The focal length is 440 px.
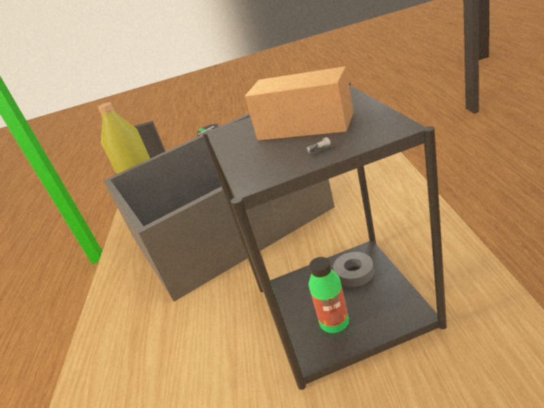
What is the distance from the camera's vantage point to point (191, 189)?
1115mm

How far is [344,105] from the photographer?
1.747ft

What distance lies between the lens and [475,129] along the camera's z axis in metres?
2.506

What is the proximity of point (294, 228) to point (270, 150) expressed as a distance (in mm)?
423

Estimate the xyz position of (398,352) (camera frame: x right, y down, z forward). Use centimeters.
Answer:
(18.3, 21.6, 64.4)

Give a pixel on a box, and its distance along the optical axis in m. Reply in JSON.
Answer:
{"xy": [300, 104], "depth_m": 0.535}

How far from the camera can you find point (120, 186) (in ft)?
3.349

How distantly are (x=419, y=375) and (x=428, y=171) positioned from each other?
0.287 m

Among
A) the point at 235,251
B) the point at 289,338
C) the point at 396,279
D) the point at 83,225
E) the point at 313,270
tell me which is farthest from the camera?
the point at 83,225

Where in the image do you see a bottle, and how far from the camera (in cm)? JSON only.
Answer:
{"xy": [328, 296], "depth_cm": 64.1}

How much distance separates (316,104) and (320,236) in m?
0.433

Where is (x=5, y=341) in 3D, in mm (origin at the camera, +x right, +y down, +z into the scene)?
(-1198, 615, 1992)

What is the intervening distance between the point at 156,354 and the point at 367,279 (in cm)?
38.3

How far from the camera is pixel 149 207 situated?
3.525ft

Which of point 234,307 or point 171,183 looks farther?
point 171,183

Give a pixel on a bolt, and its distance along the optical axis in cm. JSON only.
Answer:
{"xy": [319, 145], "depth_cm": 50.7}

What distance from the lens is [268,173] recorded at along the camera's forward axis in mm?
501

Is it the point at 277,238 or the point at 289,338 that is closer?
the point at 289,338

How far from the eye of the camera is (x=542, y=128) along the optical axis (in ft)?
7.662

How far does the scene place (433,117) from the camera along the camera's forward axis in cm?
275.4
